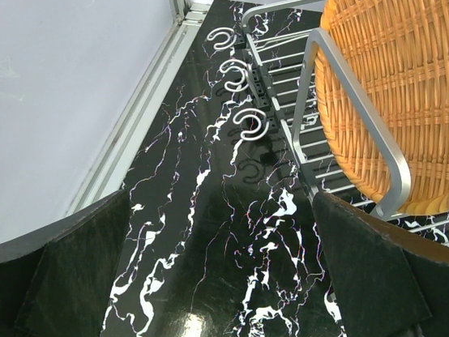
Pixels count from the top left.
> Please say distance from gripper finger tip until the orange woven plate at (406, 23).
15.3 cm
